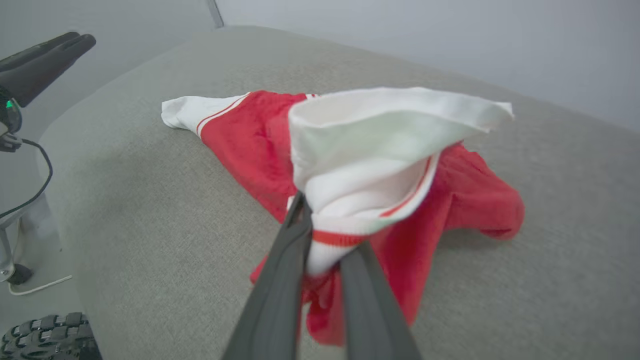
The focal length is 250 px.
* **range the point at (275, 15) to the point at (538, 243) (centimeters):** 82.4
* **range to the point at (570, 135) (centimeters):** 22.8
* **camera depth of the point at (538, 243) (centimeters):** 17.1
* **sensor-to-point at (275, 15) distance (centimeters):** 72.5
